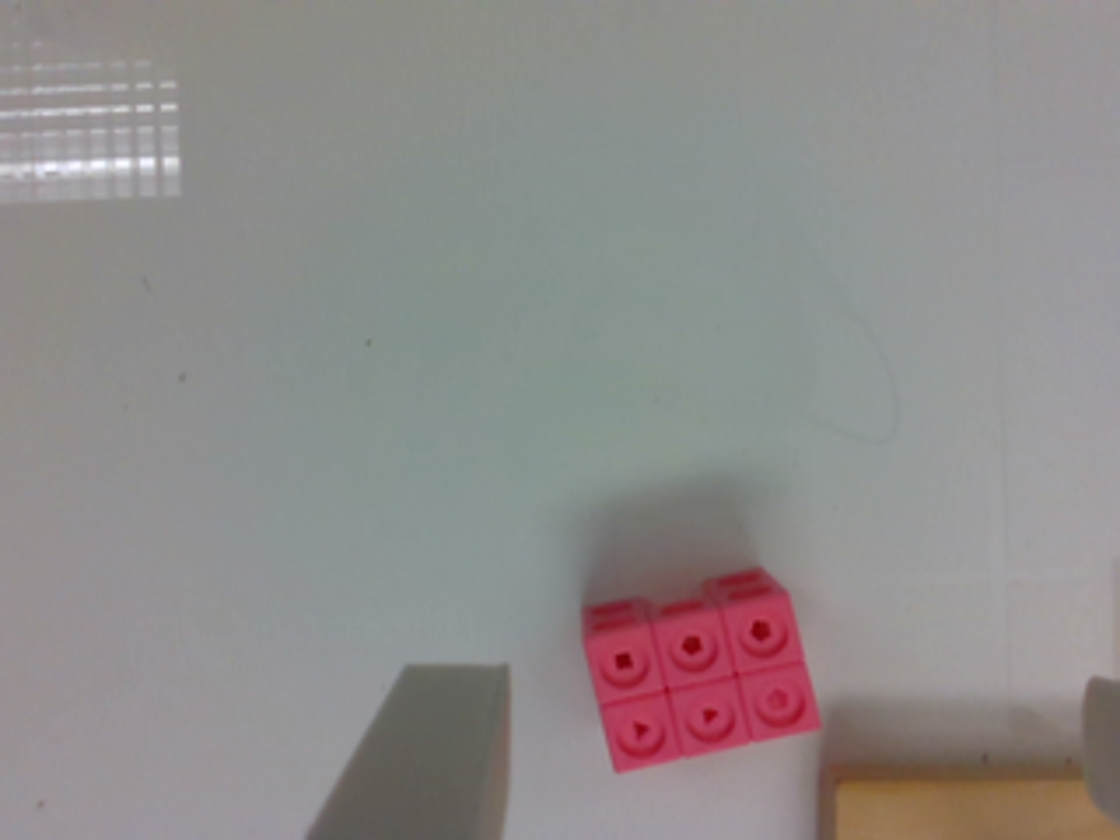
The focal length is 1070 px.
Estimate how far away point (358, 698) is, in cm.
33.4
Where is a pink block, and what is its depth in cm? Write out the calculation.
Location: (708, 715)
Opposite edges: (676, 726), (740, 709)
Apparent size = sqrt((740 - 676)^2 + (726 - 709)^2) = 66 px
Actual size ≈ 1.8 cm
Depth = focal length * actual size / apparent size = 1070 * 1.8 / 66 = 29.2 cm
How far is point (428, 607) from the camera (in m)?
0.333
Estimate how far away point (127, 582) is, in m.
0.333
